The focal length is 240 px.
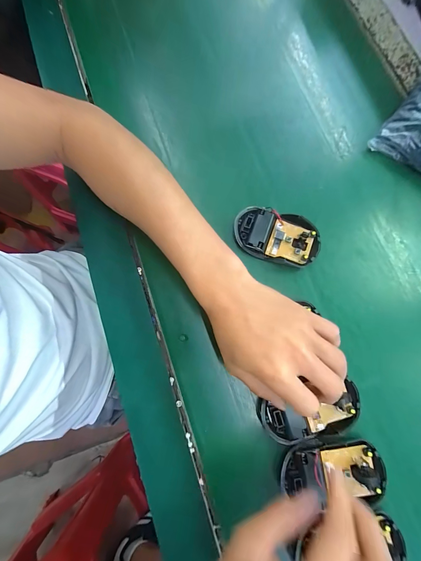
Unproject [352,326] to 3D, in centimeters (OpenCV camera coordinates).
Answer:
(15.8, 5.2, 27.2)

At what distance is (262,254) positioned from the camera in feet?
0.906

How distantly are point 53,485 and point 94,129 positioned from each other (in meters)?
1.201

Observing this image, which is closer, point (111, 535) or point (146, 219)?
point (146, 219)

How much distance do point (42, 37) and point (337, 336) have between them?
0.560m

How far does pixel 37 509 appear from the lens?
865mm

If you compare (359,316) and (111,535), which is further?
(111,535)

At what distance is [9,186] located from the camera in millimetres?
989

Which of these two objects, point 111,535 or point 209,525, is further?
point 111,535

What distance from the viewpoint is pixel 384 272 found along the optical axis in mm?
283

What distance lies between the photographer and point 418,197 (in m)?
0.328

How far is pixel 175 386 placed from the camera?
10.04 inches

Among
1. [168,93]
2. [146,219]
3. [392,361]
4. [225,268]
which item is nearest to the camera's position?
[225,268]

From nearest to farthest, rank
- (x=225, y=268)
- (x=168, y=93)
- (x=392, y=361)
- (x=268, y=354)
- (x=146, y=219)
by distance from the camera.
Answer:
1. (x=268, y=354)
2. (x=225, y=268)
3. (x=146, y=219)
4. (x=392, y=361)
5. (x=168, y=93)

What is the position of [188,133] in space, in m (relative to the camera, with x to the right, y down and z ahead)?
(-0.052, -0.350, 0.584)

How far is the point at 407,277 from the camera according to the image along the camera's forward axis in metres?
0.282

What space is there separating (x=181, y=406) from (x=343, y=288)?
0.713ft

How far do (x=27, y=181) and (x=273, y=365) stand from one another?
0.943 m

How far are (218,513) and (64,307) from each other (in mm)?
301

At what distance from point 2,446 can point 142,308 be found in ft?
0.720

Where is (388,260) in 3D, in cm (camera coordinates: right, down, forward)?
(20.7, -2.3, 28.5)

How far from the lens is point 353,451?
235 millimetres

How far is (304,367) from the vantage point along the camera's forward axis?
0.614ft
